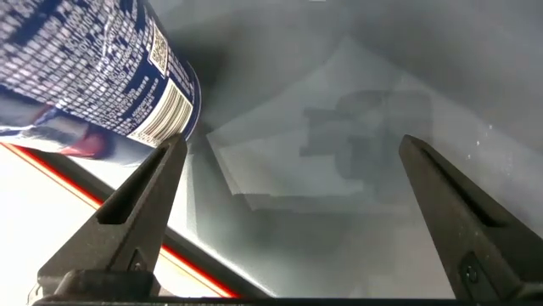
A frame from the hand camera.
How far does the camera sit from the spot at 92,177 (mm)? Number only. 145
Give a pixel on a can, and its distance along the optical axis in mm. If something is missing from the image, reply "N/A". 102,76, 80 mm
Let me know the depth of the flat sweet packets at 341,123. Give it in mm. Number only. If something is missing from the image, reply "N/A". N/A
